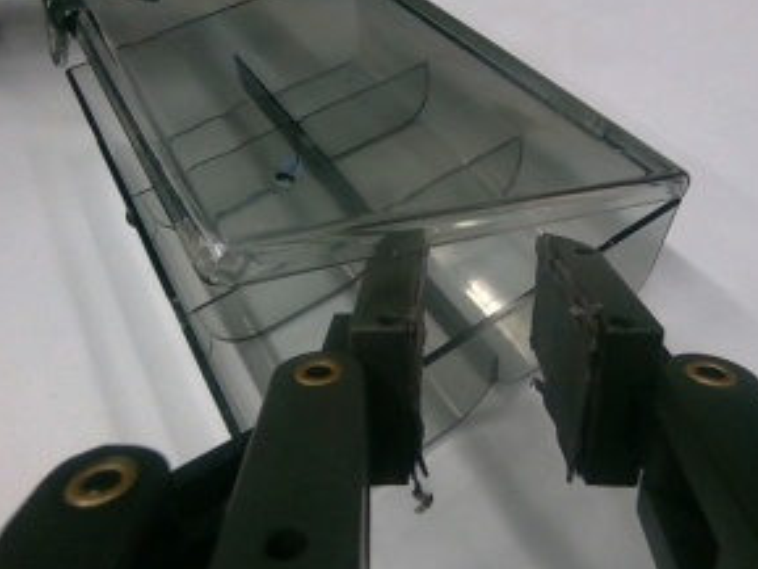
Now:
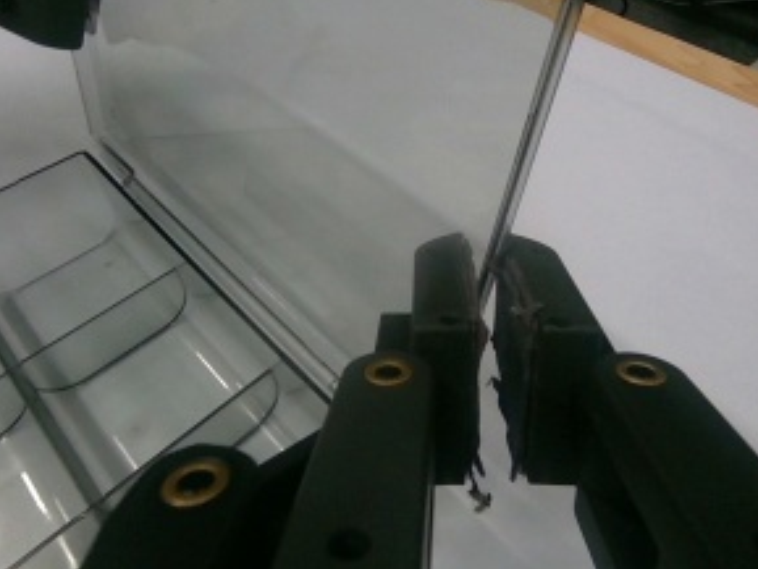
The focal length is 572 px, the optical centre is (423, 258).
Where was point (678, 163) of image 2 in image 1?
out of view
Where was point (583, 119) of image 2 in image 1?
out of view
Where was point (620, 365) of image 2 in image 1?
on the gripper
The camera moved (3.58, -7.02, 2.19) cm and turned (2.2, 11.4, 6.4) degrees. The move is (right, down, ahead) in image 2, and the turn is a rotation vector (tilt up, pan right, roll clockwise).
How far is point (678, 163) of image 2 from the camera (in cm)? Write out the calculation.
Same point in image 1: out of view, so can't triangulate
Estimated depth ≈ 29.0 cm
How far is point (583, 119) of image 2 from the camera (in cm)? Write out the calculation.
Same point in image 1: out of view, so can't triangulate
Estimated depth ≈ 31.4 cm
